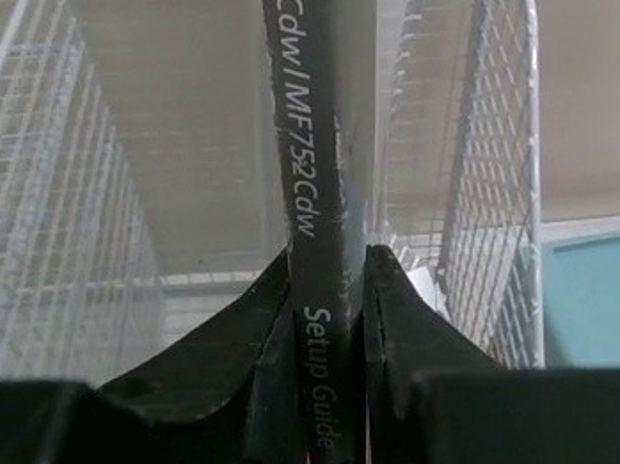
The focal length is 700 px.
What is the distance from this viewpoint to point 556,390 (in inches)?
1.32

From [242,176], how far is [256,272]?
85 millimetres

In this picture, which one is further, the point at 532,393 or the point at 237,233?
the point at 237,233

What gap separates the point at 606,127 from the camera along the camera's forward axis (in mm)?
438

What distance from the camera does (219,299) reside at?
18.52 inches

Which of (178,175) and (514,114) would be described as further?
(178,175)

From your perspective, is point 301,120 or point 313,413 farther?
point 313,413

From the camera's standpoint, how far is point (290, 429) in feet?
0.340

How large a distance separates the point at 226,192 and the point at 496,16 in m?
0.215

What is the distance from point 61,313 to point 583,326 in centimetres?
20.6

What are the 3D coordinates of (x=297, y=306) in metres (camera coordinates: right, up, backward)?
(-0.002, -0.010, -0.101)

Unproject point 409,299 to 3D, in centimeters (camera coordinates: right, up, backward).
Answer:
(1.5, -1.0, -10.7)

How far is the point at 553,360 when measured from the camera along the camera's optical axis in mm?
267

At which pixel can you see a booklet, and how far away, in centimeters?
[308,64], 7.8 centimeters

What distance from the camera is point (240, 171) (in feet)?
1.361

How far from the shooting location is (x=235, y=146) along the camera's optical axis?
1.307 feet

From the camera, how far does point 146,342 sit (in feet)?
1.357

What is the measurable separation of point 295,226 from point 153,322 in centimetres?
36.1
